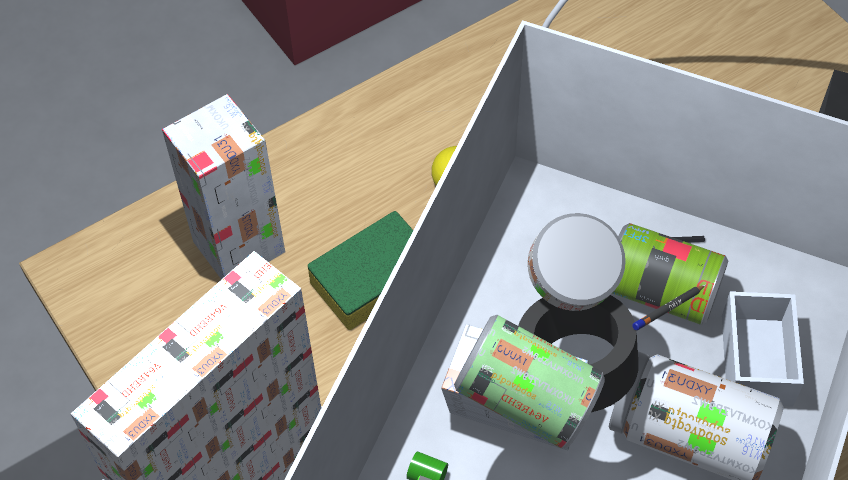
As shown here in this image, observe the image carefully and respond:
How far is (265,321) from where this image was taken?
1.08 meters

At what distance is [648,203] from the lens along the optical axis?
59.53 inches

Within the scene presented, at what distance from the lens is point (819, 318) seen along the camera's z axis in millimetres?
1432

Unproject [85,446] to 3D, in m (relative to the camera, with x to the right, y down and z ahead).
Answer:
(-0.531, 0.324, 2.194)

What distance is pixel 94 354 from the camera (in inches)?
56.08

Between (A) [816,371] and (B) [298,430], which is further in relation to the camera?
(A) [816,371]

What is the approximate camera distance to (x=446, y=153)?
1.49m

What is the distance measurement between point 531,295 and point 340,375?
34.7 centimetres

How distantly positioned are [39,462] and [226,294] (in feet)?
3.97

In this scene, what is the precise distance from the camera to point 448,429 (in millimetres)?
1370

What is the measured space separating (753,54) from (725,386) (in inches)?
19.35

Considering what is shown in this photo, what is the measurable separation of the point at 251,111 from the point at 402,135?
1.03 metres

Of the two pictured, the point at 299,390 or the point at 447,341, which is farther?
the point at 447,341

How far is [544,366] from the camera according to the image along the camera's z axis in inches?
45.68

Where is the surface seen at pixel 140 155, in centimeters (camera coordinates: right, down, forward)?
(-50.7, -15.1, 250.0)

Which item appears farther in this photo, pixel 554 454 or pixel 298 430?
pixel 554 454

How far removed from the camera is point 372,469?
4.424ft
